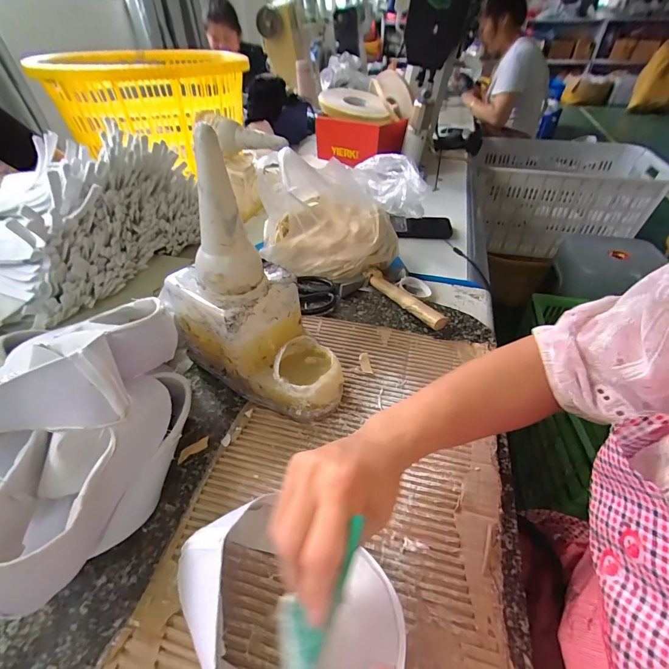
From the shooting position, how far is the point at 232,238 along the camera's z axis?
33.7 centimetres

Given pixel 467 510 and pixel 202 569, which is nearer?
pixel 202 569

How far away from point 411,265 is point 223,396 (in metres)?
0.416

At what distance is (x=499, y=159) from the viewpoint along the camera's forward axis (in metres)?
1.742

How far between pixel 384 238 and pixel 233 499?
1.469ft

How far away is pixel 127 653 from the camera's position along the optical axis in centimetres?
24.2

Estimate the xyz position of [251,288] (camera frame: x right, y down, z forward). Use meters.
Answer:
(-0.087, -0.048, 0.368)

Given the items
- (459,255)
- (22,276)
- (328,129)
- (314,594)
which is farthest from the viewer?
(328,129)

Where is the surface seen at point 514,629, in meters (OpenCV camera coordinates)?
(0.132, 0.217, 0.259)

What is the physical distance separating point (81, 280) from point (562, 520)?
26.89 inches

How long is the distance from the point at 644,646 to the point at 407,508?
0.166 m

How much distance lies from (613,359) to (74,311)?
62.8cm

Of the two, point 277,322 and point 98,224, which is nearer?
point 277,322

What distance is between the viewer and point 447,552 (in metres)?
0.291

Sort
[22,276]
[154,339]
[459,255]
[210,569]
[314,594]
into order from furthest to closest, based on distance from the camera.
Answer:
[459,255] > [22,276] > [154,339] > [210,569] > [314,594]

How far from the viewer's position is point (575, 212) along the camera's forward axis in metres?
1.451

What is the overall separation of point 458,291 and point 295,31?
1.594 metres

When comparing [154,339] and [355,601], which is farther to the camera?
[154,339]

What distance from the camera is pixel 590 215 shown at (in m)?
1.446

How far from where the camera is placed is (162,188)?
630mm

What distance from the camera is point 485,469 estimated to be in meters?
0.346

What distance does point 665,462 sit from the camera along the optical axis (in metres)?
0.207

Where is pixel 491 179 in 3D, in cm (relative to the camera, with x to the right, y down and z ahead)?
(62.2, -61.5, 139.4)
